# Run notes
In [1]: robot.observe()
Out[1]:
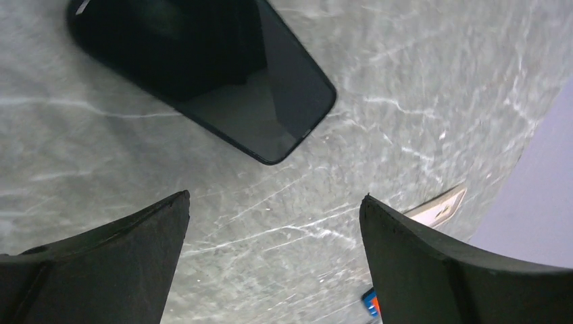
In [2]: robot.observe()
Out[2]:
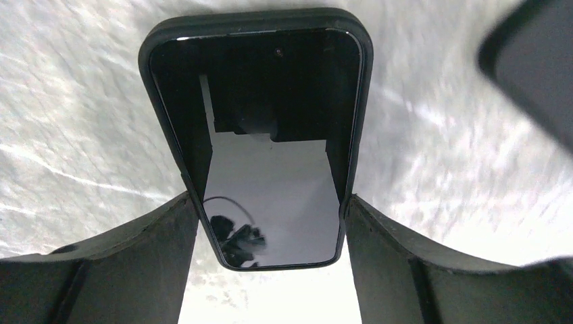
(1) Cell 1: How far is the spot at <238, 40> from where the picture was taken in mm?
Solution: Roughly 154 mm from the viewpoint.
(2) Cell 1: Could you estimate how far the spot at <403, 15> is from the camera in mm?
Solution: 211 mm, roughly.
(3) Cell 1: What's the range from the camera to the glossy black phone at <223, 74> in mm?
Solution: The camera is 162 mm from the glossy black phone at <223, 74>.
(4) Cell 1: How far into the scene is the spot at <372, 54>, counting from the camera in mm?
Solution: It's 218 mm away.
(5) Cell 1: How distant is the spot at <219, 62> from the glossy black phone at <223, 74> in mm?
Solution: Estimated: 7 mm.
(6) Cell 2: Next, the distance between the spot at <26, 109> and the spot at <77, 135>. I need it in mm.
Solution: approx 20 mm
